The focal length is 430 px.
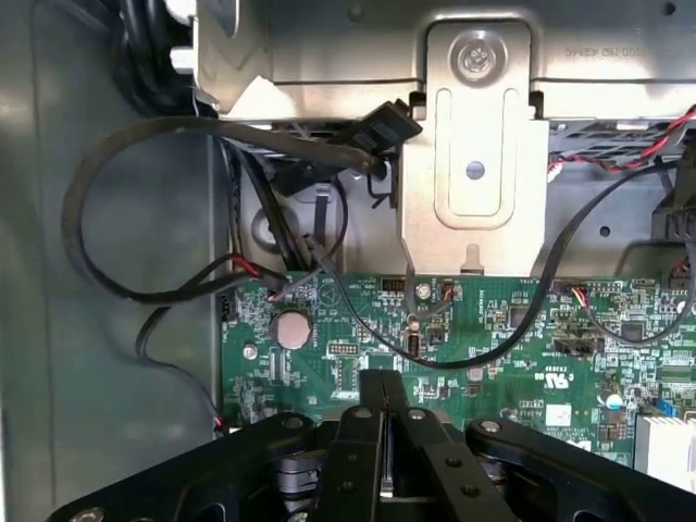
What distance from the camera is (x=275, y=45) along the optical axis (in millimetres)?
144

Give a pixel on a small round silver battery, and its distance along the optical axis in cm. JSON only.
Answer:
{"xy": [290, 330], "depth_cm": 23.3}

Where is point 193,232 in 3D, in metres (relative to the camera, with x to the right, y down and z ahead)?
(-0.076, -0.017, 0.210)

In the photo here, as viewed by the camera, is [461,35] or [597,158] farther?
[597,158]

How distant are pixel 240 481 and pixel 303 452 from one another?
0.016 m

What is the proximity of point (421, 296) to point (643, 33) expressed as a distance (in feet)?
0.467

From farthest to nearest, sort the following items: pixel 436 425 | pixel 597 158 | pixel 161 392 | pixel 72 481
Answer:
pixel 597 158
pixel 161 392
pixel 72 481
pixel 436 425

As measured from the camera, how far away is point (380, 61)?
0.143 metres

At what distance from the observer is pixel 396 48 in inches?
5.58

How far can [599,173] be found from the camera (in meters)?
0.237

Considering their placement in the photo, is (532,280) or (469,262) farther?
(532,280)

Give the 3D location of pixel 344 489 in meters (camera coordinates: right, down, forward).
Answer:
(-0.001, 0.039, 0.074)

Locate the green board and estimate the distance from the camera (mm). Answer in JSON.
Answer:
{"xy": [489, 325], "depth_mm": 231}

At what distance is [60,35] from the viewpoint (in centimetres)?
12.3

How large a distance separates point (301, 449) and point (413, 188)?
0.090 m

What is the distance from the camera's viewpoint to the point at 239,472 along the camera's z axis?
0.287 ft

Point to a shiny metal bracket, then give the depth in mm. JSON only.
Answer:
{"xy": [473, 141], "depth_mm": 143}

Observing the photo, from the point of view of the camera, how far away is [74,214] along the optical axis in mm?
113

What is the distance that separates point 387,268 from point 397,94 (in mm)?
116

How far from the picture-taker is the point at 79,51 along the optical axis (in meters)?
0.131
